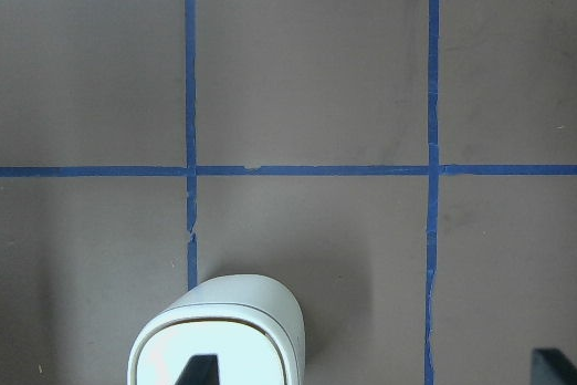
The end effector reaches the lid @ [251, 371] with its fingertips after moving 75 millimetres left, 114 millimetres down and 219 millimetres forward.
